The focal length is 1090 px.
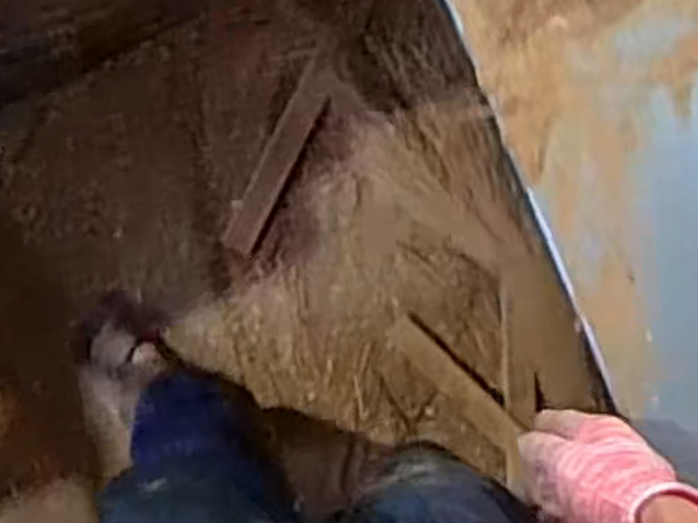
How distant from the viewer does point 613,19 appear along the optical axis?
81.3cm

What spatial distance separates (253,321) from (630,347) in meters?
0.683

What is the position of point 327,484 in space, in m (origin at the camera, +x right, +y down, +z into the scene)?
(-0.028, 0.291, 1.404)

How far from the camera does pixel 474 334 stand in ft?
4.734

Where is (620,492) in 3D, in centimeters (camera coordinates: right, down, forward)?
(16.9, 14.3, 67.1)

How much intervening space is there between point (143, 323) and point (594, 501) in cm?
83.8

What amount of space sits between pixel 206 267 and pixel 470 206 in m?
0.349

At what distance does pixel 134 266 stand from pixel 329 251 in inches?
9.95

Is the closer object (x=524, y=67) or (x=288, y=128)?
(x=524, y=67)

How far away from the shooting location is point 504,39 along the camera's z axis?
79.7cm

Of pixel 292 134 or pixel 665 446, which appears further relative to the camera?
pixel 292 134

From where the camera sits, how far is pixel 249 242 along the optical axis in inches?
55.41

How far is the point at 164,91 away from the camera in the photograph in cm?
139.9

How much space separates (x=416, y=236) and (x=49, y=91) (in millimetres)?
505

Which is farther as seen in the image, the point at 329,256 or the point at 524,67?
the point at 329,256

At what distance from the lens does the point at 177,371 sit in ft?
4.563

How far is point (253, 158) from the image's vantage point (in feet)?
4.594

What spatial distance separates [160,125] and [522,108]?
713 millimetres

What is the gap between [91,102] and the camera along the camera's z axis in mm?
1392

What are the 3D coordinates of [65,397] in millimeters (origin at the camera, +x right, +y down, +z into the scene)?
(-362, 174, 1380)

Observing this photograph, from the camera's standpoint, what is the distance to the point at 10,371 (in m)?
1.376
